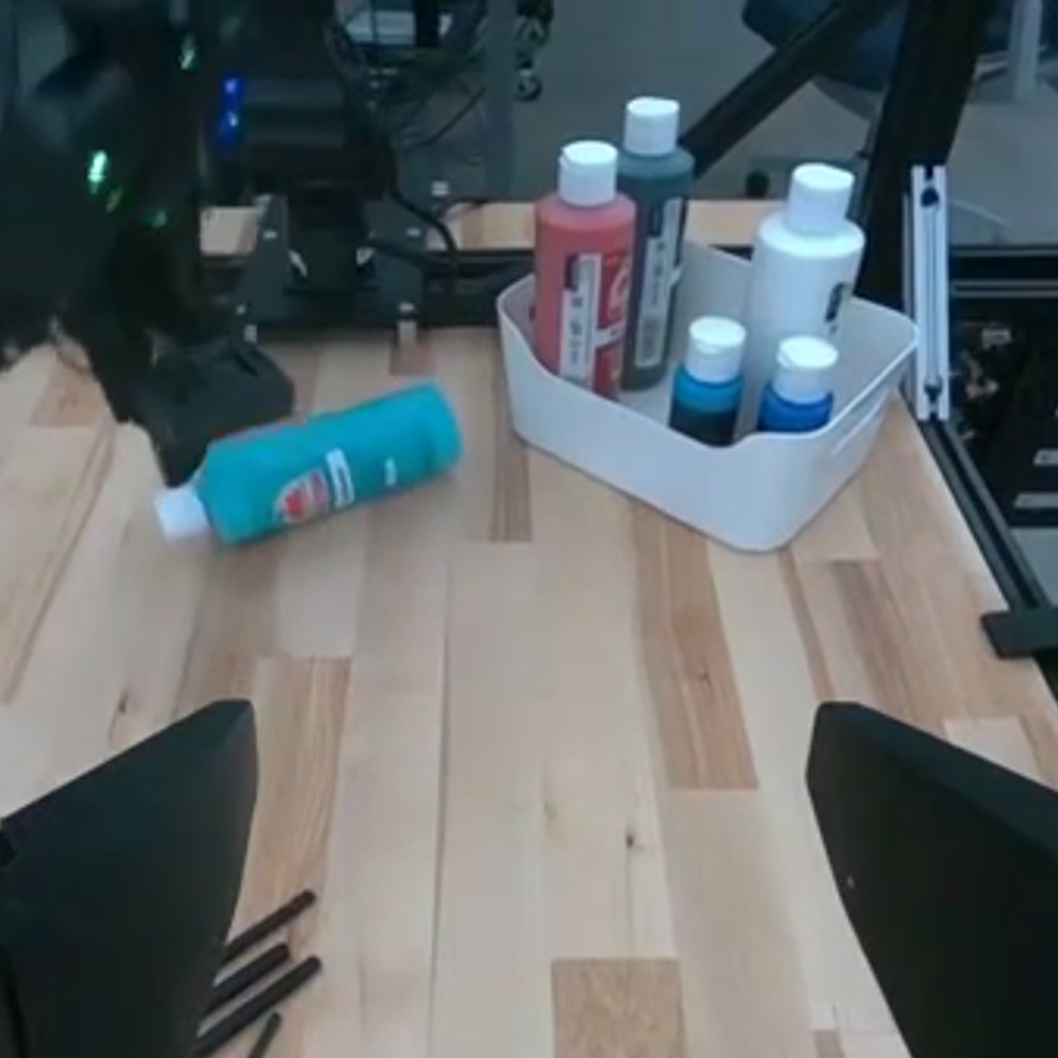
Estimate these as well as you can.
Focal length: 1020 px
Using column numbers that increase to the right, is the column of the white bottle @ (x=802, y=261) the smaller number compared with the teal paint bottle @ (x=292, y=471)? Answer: no
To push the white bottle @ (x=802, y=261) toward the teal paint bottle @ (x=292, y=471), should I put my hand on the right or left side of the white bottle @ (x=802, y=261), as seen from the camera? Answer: right
